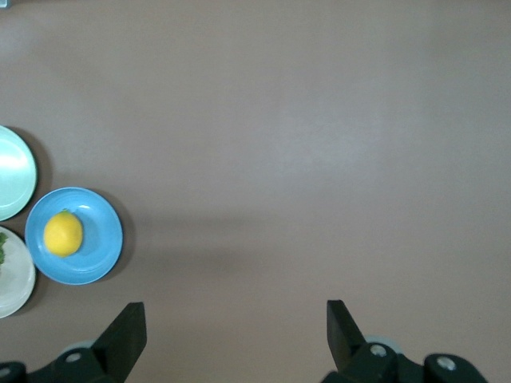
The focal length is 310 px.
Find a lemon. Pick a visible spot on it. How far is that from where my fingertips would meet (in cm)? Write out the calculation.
Where the fingertips would meet: pixel (237, 305), depth ≈ 16.4 cm
Lemon: pixel (64, 234), depth ≈ 58.1 cm
Forward = object depth - fingertip depth = 58.1 - 16.4 = 41.7 cm
Right of the fingertips ≈ -35.6 cm
Down from the fingertips ≈ 2.0 cm
Straight-line distance = sqrt(forward^2 + right^2 + down^2) = sqrt(41.7^2 + (-35.6)^2 + 2.0^2) = 54.9 cm
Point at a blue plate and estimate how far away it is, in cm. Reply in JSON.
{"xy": [100, 239], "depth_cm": 62.7}
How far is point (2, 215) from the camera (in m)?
0.625
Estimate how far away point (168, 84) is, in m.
0.603
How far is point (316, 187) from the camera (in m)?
0.604
